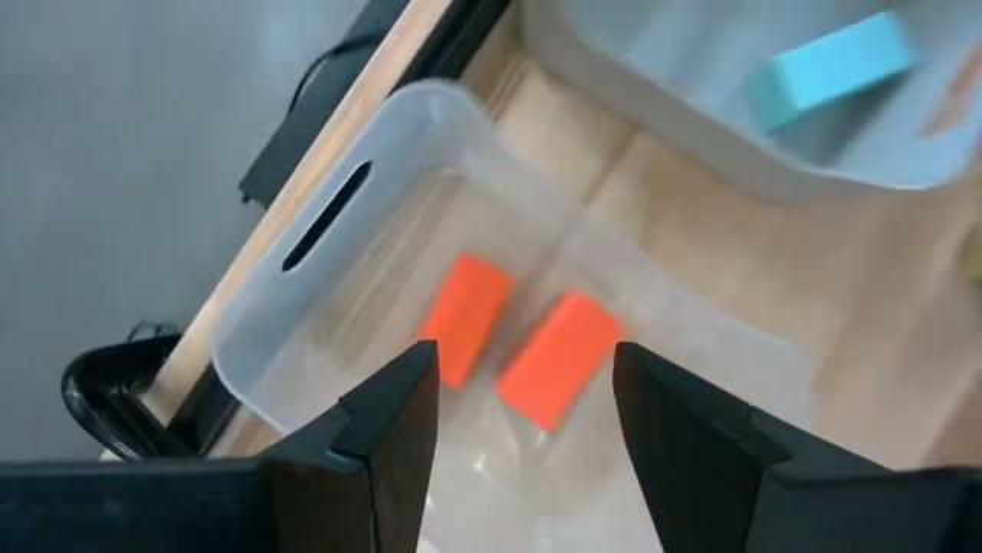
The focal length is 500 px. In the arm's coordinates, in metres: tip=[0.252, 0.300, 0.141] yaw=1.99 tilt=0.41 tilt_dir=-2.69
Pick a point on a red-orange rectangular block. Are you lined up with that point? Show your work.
Red-orange rectangular block: at (468, 304)
Spot straight below the gripper: (518, 334)
Gap right in the image: about -0.025 m
Gap up in the image: about 0.015 m
Image right, in the arm's axes = (cos(yaw), sin(yaw)) = (cos(1.99), sin(1.99)) = (-0.407, 0.913)
Image up, in the arm's axes = (-sin(yaw), cos(yaw)) = (-0.913, -0.407)
Move = gap right * image right + gap up * image up = -0.025 * (-0.407, 0.913) + 0.015 * (-0.913, -0.407) = (-0.004, -0.029) m
Target = tip + move = (0.252, 0.300) + (-0.004, -0.029) = (0.248, 0.271) m
Length of the move = sqrt((-0.004)^2 + (-0.029)^2) = 0.029 m
Lined up (within 0.02 m)? 0.029 >= 0.02, so no
